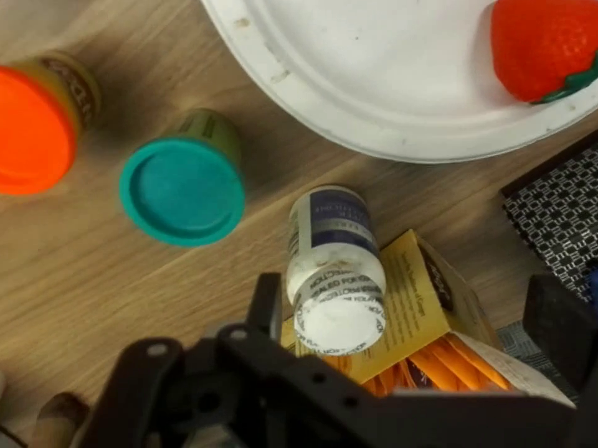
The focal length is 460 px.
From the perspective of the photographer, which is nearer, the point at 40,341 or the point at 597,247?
the point at 597,247

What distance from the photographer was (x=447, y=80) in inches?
8.48

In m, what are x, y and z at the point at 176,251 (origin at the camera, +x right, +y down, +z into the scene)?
(-0.073, 0.017, 0.276)

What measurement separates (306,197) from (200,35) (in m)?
0.093

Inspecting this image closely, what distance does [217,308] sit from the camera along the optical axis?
0.991 ft

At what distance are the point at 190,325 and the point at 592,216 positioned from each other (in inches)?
9.54

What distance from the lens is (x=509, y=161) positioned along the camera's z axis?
24.2 centimetres

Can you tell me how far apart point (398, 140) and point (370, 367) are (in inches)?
4.33

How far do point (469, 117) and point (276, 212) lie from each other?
113 mm

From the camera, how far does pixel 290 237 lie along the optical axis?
9.03 inches

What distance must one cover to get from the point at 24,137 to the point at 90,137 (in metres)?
0.056

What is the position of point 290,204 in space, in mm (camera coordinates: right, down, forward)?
(-5, -11, 257)

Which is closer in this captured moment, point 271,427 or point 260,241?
point 271,427

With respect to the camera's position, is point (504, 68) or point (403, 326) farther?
point (403, 326)

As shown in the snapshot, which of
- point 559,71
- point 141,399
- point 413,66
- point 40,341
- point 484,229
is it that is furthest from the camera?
point 40,341

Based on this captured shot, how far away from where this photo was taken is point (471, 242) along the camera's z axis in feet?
0.891

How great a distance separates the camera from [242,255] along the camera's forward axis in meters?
0.278

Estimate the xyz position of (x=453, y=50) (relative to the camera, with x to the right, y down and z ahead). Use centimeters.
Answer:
(7.1, -8.0, 20.8)

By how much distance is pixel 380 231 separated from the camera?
0.267 m

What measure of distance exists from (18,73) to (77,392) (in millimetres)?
264

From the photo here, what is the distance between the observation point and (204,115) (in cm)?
21.8

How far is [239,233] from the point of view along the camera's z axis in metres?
0.268

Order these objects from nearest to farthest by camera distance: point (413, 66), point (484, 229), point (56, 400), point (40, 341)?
point (413, 66), point (484, 229), point (40, 341), point (56, 400)
